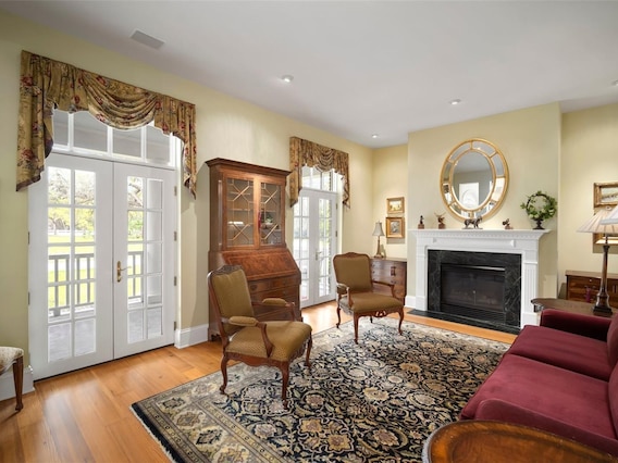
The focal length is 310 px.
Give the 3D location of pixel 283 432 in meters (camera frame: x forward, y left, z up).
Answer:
(2.07, 0.17, -1.36)

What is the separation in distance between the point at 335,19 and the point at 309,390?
309 centimetres

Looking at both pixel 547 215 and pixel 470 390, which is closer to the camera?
pixel 470 390

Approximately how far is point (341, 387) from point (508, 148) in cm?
410

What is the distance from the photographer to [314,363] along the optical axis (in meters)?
3.11

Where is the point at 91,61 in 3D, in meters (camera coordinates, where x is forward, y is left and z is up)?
(2.89, 2.04, 1.60)

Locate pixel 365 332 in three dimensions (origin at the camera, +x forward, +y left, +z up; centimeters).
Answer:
(405, -74, -133)

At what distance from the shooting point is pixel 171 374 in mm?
2899

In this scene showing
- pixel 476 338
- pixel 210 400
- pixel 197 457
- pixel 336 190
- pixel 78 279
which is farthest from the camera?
pixel 336 190

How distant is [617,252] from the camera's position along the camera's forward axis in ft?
13.7

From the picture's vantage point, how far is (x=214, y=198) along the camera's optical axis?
12.3ft

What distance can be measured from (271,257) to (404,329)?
2046 mm

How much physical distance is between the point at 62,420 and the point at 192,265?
1.78m

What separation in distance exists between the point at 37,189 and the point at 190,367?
2.13 metres

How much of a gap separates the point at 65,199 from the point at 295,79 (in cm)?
264

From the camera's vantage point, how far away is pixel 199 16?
2.48 metres

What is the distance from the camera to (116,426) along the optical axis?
2137 mm

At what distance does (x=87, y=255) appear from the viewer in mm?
2993

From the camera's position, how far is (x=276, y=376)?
9.29 feet

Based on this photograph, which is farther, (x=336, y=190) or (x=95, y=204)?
(x=336, y=190)

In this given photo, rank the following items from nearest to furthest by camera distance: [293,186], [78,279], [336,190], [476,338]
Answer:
1. [78,279]
2. [476,338]
3. [293,186]
4. [336,190]

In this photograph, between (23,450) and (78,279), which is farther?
(78,279)

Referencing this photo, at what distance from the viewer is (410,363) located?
3112 mm
